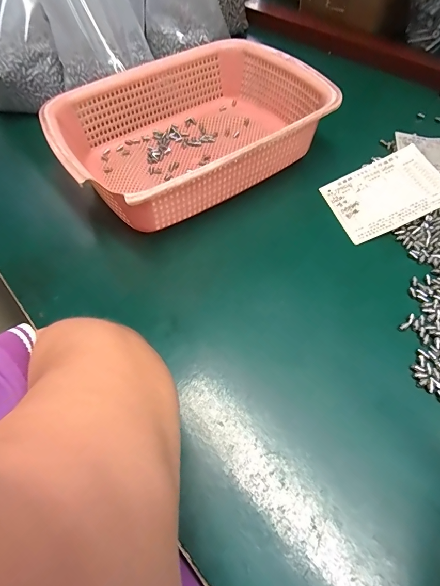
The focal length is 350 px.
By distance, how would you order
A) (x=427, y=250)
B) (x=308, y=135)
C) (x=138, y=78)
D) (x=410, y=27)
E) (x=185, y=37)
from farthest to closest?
1. (x=410, y=27)
2. (x=185, y=37)
3. (x=138, y=78)
4. (x=308, y=135)
5. (x=427, y=250)

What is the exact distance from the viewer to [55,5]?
39.9 cm

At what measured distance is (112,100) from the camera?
422 mm

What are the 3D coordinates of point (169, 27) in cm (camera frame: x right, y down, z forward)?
(-7.1, -37.6, 48.8)

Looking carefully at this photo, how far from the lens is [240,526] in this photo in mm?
227

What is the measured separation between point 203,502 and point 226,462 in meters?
0.03

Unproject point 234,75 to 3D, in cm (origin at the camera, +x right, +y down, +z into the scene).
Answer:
(2.0, -30.1, 47.8)

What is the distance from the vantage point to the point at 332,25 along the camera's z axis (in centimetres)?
59.3

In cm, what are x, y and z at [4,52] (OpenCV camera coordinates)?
(-27.6, -30.9, 44.4)

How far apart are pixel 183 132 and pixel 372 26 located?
1.230 feet

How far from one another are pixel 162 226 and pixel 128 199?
0.220ft

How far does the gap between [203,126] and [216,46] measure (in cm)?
9.7

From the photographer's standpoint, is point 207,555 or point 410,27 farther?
point 410,27

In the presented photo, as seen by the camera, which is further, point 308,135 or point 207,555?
point 308,135

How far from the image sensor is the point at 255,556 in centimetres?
21.8

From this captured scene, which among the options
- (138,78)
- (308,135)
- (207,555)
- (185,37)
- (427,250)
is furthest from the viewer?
(185,37)

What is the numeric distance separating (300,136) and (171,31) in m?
0.28

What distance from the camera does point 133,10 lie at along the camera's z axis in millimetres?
436

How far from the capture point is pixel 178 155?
447 millimetres

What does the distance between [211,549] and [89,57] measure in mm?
518

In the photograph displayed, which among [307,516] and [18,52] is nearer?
[307,516]

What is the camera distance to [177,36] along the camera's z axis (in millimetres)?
490

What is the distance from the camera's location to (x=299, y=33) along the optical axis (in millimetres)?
603
